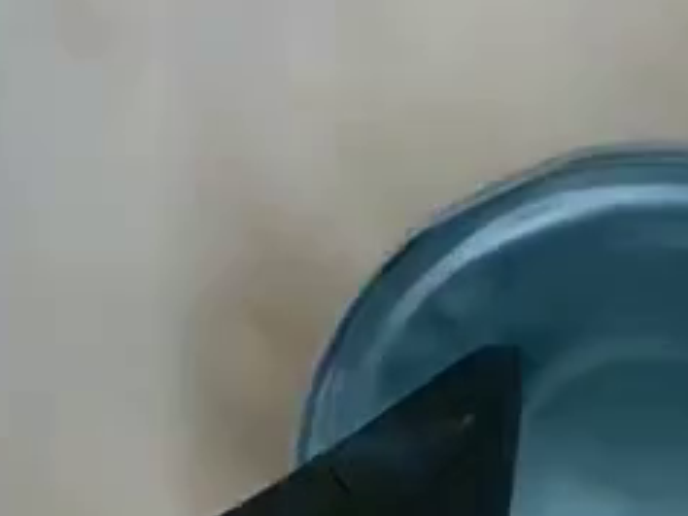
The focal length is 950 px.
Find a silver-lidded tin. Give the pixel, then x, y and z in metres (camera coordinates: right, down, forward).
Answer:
(639,260), at (0.035, 0.000, 0.109)

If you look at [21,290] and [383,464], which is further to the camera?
[21,290]

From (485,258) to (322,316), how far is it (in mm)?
31

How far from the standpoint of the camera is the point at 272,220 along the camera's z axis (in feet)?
0.452

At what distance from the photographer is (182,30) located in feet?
0.449

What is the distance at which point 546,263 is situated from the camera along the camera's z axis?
4.44 inches

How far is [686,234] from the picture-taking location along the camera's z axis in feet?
0.350

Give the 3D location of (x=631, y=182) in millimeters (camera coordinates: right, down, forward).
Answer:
(34, -9, 108)

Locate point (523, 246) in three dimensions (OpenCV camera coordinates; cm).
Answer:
(2.2, -0.1, 11.3)

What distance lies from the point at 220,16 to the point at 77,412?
62 millimetres

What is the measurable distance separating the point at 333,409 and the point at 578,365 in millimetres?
32

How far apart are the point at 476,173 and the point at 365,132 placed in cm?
1.6

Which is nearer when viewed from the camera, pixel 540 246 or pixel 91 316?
pixel 540 246

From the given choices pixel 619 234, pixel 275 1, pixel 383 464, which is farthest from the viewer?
pixel 275 1

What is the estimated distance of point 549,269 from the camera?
113mm

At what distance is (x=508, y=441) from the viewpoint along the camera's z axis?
0.108 metres

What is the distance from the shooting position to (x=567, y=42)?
0.121 m

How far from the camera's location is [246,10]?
0.133 metres
